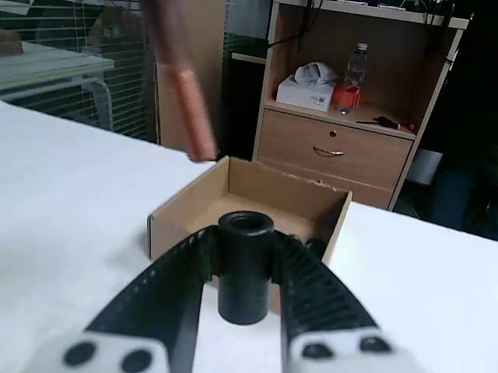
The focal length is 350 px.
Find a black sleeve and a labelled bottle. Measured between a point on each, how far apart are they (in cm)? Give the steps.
Black sleeve: pixel (245, 265), depth ≈ 12.3 cm
Labelled bottle: pixel (352, 78), depth ≈ 115.8 cm
Gap in the image plane ≈ 50.1 cm
Depth gap = 115.8 − 12.3 = 103.5 cm
Straight-line distance = √(gap in the image plane² + depth gap²) = √(50.1² + 103.5²) = 115.0 cm
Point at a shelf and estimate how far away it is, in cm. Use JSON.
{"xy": [342, 116], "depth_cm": 116.9}
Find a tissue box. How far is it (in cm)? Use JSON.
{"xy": [307, 96], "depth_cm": 119.7}
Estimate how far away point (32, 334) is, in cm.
24.1
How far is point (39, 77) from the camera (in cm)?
86.7
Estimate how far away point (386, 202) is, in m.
1.212
